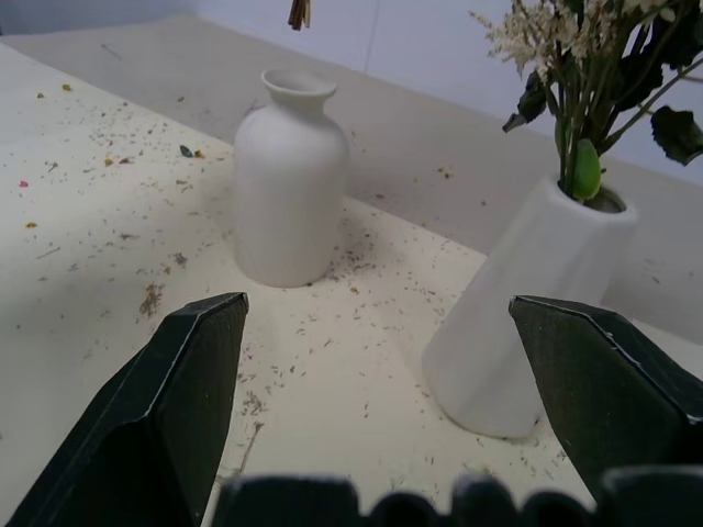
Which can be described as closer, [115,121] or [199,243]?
[199,243]

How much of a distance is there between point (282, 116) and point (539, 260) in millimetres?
158

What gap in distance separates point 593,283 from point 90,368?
0.251 m

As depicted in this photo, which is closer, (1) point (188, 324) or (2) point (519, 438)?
(1) point (188, 324)

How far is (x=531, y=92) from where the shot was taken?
0.193 m

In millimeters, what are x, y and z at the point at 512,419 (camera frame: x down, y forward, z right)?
(83, 227, 88)

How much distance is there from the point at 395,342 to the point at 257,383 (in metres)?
0.095

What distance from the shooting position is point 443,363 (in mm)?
239

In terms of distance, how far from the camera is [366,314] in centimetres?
30.1

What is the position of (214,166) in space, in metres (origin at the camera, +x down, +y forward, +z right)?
(-0.094, 0.416, -0.127)

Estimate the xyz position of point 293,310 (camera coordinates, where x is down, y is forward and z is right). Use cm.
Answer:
(3.1, 29.1, -3.5)

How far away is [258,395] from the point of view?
0.777ft

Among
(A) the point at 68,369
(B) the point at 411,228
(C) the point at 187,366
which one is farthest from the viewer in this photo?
(B) the point at 411,228

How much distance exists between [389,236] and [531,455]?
0.202 meters

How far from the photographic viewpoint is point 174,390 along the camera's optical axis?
0.063 metres

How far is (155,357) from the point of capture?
6.7 cm

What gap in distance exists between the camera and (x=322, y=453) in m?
0.219

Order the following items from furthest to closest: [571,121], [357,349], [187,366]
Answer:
1. [357,349]
2. [571,121]
3. [187,366]

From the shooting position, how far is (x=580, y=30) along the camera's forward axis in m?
0.154

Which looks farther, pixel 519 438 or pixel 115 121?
pixel 115 121

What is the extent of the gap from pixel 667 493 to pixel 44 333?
284mm

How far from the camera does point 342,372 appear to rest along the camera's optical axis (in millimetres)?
260

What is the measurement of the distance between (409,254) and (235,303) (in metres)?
0.278
